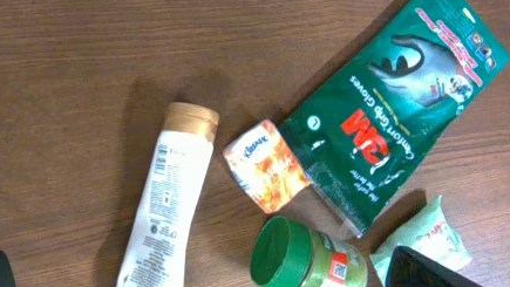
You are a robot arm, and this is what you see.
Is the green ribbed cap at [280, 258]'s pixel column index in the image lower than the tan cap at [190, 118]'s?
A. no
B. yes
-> A
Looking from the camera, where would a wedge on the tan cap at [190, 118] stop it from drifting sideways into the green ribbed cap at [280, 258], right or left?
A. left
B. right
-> B
